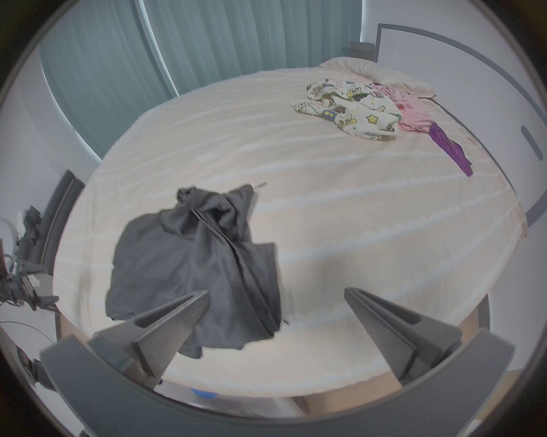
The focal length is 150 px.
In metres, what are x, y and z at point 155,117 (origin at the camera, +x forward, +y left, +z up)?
(0.626, 0.705, 0.608)

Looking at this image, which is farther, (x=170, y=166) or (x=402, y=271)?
(x=170, y=166)

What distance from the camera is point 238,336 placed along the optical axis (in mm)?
131

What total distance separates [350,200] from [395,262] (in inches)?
4.26

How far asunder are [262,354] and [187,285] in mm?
115

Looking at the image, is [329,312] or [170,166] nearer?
[329,312]

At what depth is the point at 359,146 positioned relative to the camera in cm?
26.2

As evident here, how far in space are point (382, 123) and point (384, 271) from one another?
29.8 centimetres

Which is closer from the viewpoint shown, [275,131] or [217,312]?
[217,312]

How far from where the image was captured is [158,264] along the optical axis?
0.537 feet

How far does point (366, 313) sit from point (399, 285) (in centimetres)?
13.8

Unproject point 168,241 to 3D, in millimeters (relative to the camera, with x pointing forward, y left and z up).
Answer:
(180, 147, -32)

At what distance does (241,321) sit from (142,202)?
12.66 inches

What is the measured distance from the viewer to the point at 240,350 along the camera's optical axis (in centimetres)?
13.1

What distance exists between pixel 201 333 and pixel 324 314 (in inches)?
5.67

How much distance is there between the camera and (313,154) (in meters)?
0.261

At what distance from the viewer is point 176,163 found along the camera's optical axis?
310mm

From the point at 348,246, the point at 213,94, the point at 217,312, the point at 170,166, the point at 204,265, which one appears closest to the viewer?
the point at 217,312

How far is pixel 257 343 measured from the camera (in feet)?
0.439

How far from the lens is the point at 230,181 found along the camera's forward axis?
0.251 m

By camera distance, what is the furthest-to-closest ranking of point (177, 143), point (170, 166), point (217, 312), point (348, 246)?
1. point (177, 143)
2. point (170, 166)
3. point (348, 246)
4. point (217, 312)

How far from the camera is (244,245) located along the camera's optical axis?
0.183 metres

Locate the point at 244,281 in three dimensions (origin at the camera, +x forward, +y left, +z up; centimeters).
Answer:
(15.3, 3.2, -6.8)
